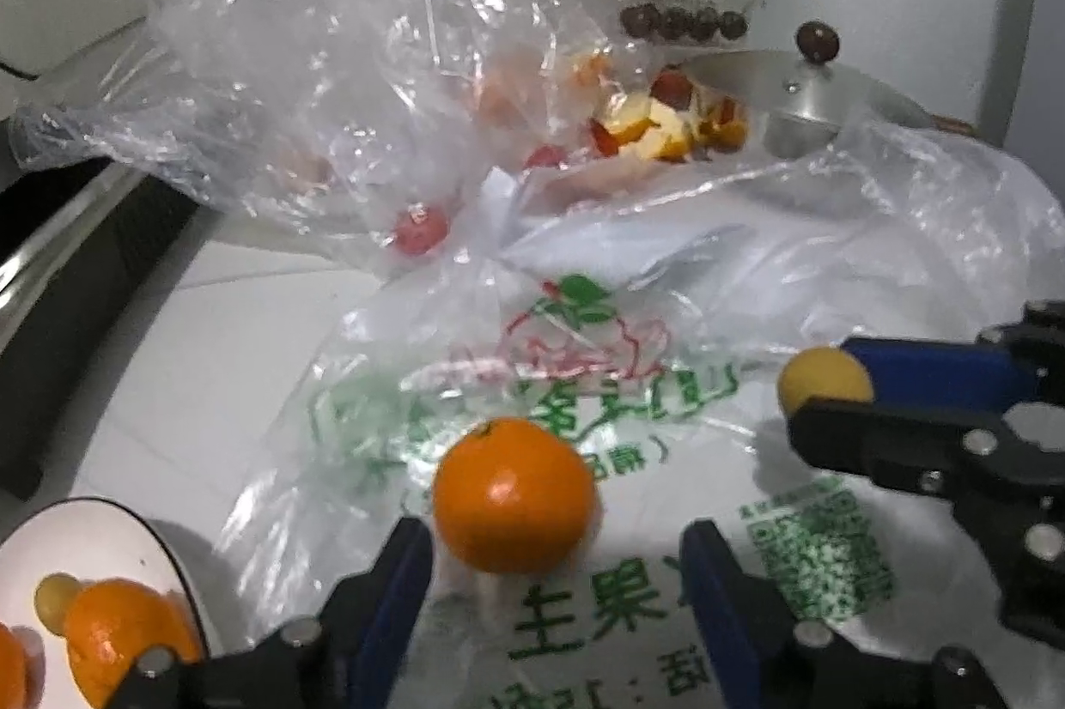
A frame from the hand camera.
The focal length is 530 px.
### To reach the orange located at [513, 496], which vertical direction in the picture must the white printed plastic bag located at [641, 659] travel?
up

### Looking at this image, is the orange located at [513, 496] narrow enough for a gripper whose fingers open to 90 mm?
yes

